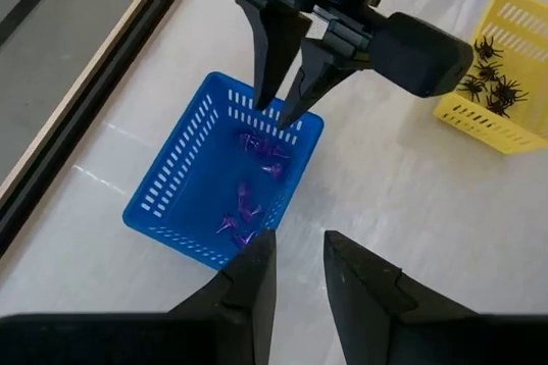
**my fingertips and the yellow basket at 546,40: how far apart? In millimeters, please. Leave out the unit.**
415

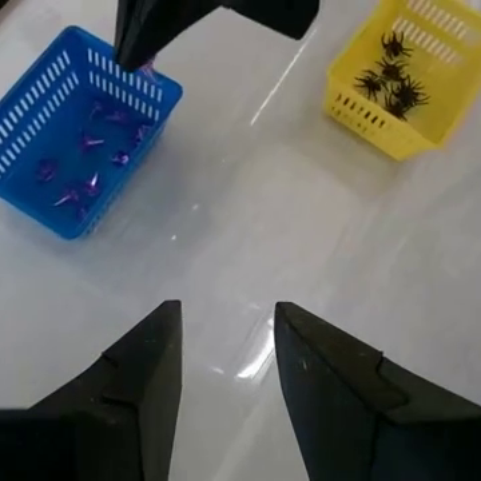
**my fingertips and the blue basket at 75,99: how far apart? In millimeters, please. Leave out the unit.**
341

